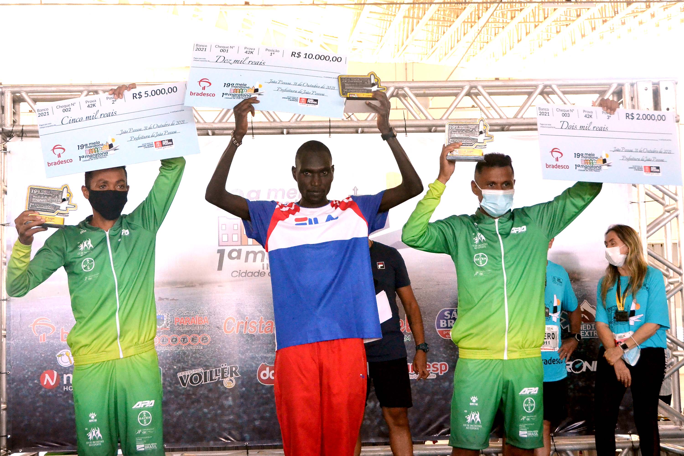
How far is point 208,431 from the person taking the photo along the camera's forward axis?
15.3ft

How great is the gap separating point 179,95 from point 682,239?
3.82 m

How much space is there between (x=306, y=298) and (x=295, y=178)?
57 centimetres

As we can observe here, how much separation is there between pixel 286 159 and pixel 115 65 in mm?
8754

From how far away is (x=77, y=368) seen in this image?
128 inches

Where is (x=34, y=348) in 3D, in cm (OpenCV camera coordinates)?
(-228, 89, 457)

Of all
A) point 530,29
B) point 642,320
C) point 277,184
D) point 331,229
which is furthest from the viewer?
point 530,29

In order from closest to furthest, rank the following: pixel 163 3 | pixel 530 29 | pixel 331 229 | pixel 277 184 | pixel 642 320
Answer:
pixel 331 229, pixel 642 320, pixel 277 184, pixel 163 3, pixel 530 29

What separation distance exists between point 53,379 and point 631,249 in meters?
4.13

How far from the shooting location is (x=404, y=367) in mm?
3848

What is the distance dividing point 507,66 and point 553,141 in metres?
12.0

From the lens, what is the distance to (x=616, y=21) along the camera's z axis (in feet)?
38.7

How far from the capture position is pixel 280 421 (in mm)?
2705

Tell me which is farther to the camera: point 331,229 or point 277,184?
point 277,184

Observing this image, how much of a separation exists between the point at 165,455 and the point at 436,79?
1027 centimetres

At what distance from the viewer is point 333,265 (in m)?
2.73

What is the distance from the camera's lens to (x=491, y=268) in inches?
127

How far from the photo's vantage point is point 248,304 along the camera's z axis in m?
4.74

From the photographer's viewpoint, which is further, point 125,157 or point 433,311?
point 433,311

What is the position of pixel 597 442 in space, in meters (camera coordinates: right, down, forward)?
(1.57, 1.32, 3.77)

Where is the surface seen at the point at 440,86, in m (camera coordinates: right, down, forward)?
(0.74, -1.07, 4.64)

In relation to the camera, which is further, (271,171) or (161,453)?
(271,171)

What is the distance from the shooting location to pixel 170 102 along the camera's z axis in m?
3.30
